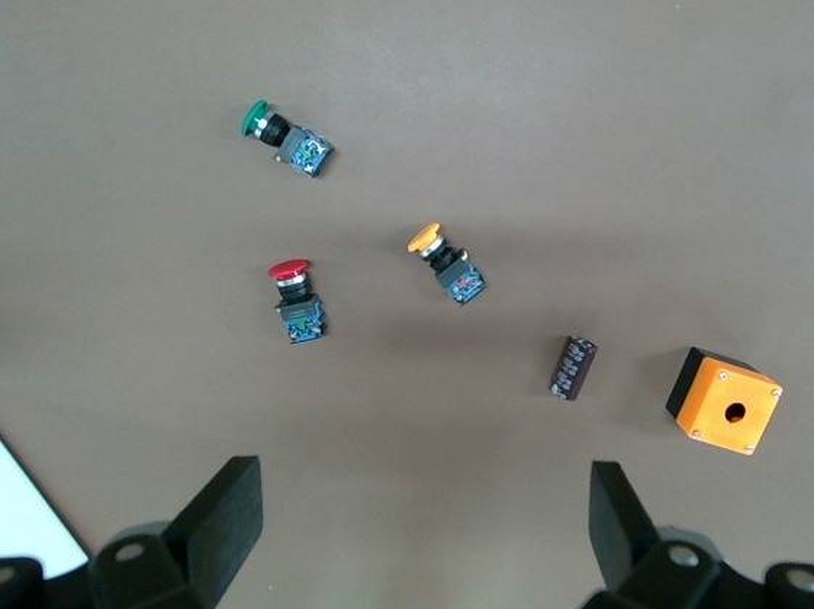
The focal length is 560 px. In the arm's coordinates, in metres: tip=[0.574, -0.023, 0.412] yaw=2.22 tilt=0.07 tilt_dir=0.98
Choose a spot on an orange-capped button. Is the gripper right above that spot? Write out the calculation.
Orange-capped button: pixel (446, 263)
Where the gripper would land: (443, 259)
Error right in the image ≈ 0.003 m
Error up in the image ≈ -0.003 m
Image right, in the arm's axes = (cos(yaw), sin(yaw)) = (cos(2.22), sin(2.22)) = (-0.605, 0.797)
Image up, in the arm's axes = (-sin(yaw), cos(yaw)) = (-0.797, -0.605)
Move = error right · image right + error up · image up = 0.003 · (-0.605, 0.797) + (-0.003) · (-0.797, -0.605) = (0.001, 0.004) m
Target = tip + move = (0.574, -0.023) + (0.001, 0.004) = (0.575, -0.019) m
Length of the move = √(0.001² + 0.004²) = 0.004 m
Lined up (within 0.02 m)? 0.004 < 0.02, so yes
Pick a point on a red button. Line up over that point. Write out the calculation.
Red button: pixel (293, 299)
Where the gripper would land: (443, 259)
Error right in the image ≈ -0.148 m
Error up in the image ≈ -0.037 m
Image right, in the arm's axes = (cos(yaw), sin(yaw)) = (cos(2.22), sin(2.22)) = (-0.605, 0.797)
Image up, in the arm's axes = (-sin(yaw), cos(yaw)) = (-0.797, -0.605)
Move = error right · image right + error up · image up = -0.148 · (-0.605, 0.797) + (-0.037) · (-0.797, -0.605) = (0.119, -0.096) m
Target = tip + move = (0.574, -0.023) + (0.119, -0.096) = (0.693, -0.119) m
Length of the move = √(0.119² + (-0.096)²) = 0.153 m
Lined up already (within 0.02 m)? 0.153 ≥ 0.02, so no
